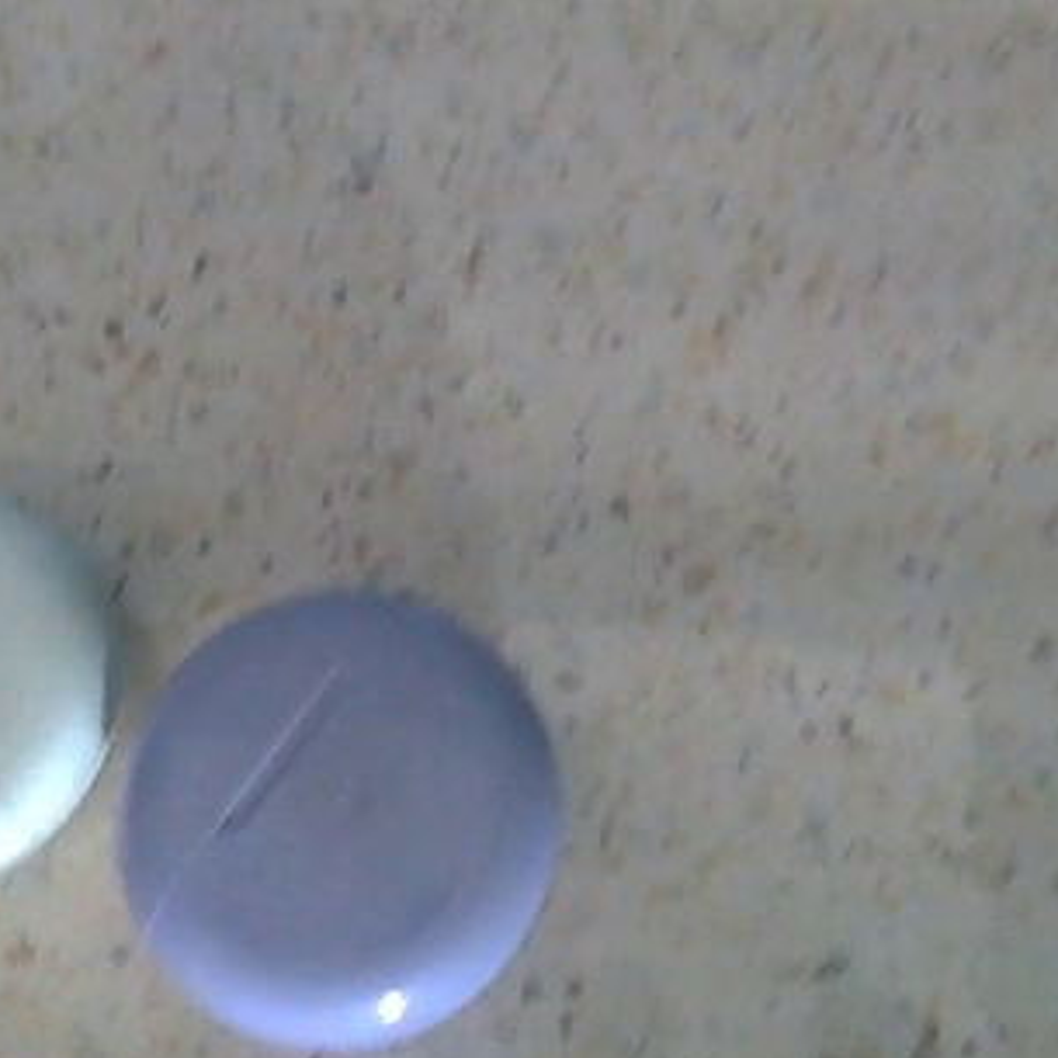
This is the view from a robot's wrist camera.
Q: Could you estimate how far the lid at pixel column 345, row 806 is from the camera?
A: 144 mm
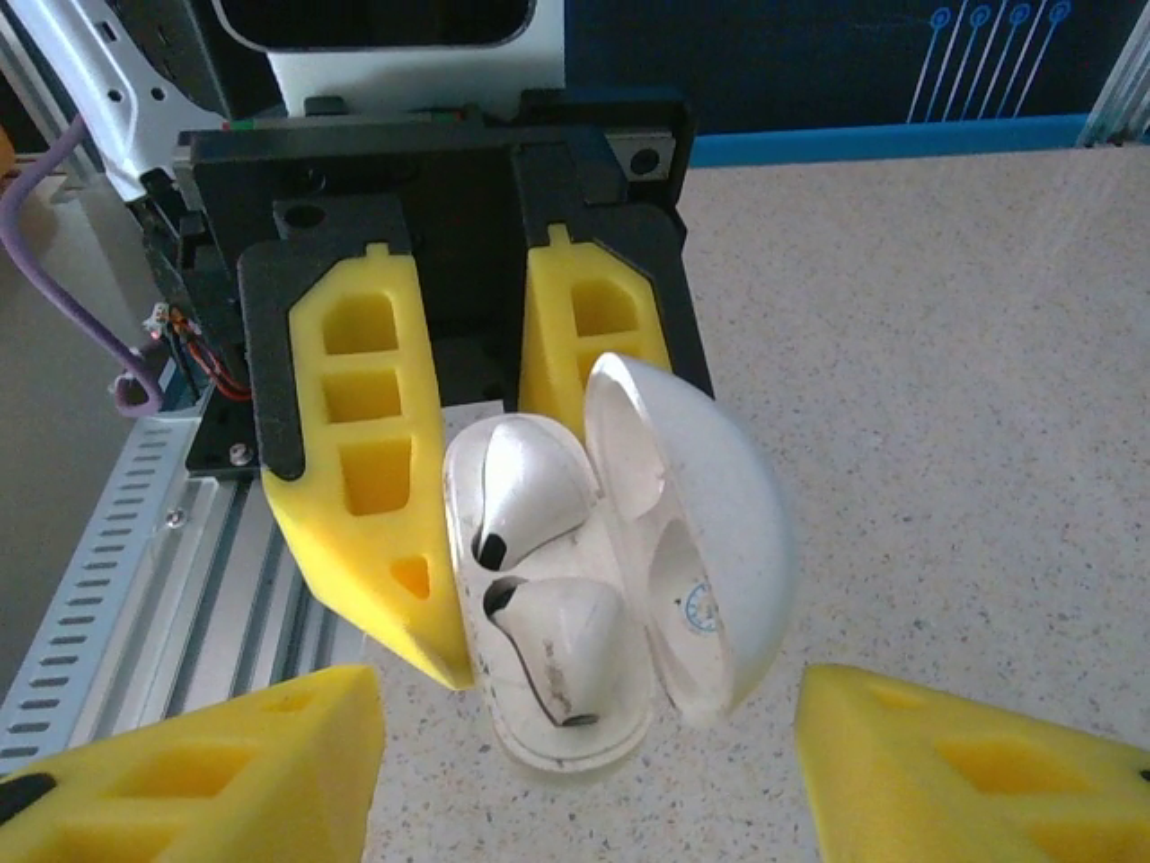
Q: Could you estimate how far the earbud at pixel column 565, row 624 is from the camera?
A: 80 mm
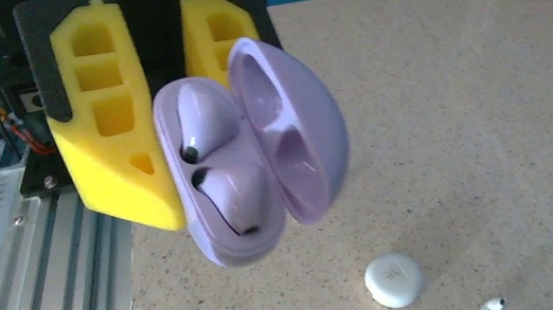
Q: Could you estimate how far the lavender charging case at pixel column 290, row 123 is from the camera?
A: 91 mm
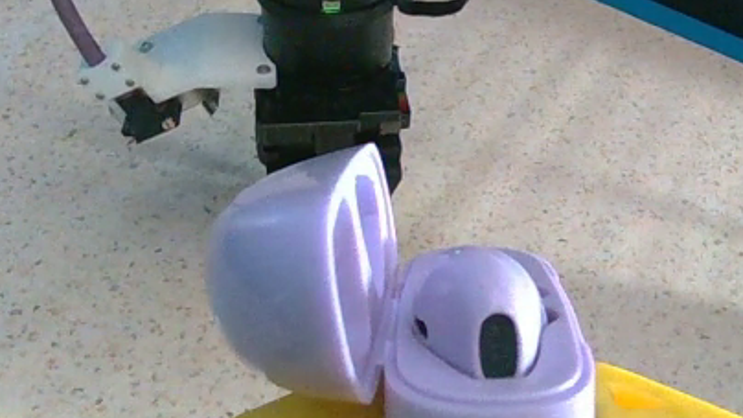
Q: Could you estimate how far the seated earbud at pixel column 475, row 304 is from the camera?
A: 64 mm
